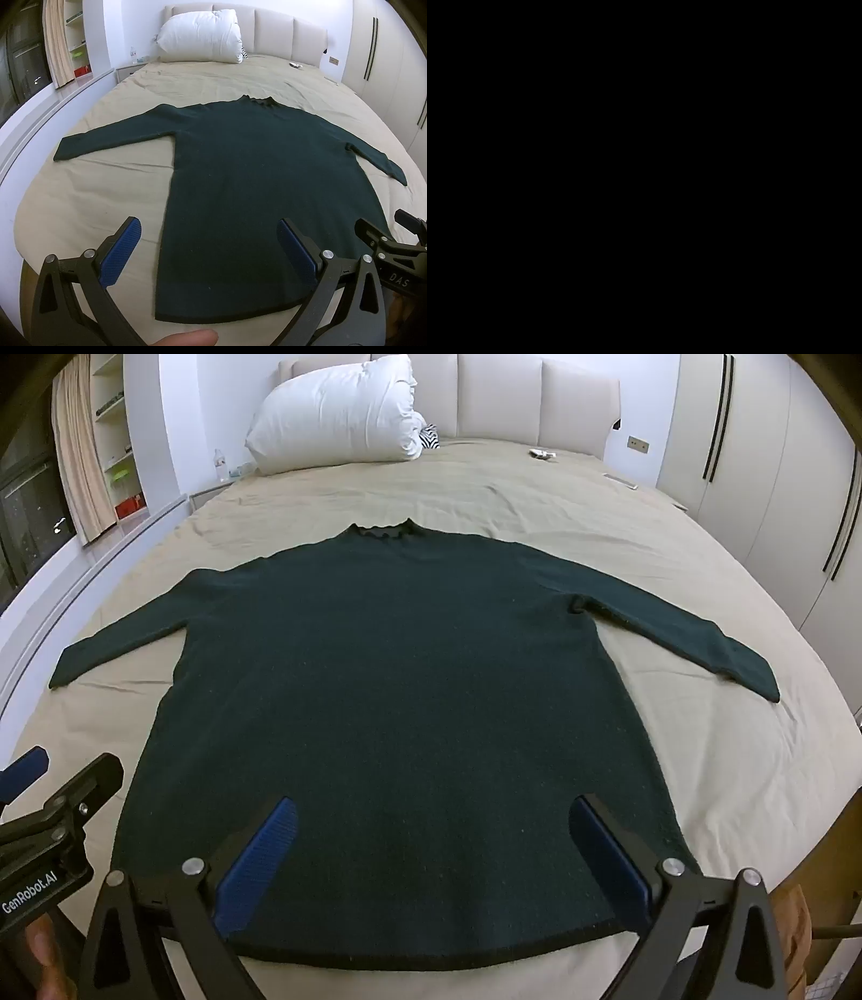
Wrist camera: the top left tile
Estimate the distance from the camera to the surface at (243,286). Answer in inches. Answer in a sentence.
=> The surface at (243,286) lies at roughly 7.1 inches from the camera.
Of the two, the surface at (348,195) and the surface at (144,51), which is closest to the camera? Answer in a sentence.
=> Between the surface at (348,195) and the surface at (144,51), the one that comes first in depth is the surface at (348,195).
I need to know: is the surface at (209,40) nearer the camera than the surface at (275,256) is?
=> Nope
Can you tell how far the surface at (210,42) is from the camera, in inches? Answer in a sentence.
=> The camera sees the surface at (210,42) at a depth of 36.6 inches.
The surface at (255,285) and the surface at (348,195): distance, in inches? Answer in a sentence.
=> The estimated distance from the surface at (348,195) to the surface at (255,285) is 11.3 inches.
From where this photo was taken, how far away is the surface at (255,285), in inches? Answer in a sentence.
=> From the lens, the surface at (255,285) is about 7.1 inches away.
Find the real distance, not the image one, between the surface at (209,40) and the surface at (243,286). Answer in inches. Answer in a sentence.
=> As the crow flies, the surface at (209,40) to the surface at (243,286) is 53.7 inches.
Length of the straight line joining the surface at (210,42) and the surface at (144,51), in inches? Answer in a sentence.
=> The vector from the surface at (210,42) to the surface at (144,51) has a length of 51.4 inches.
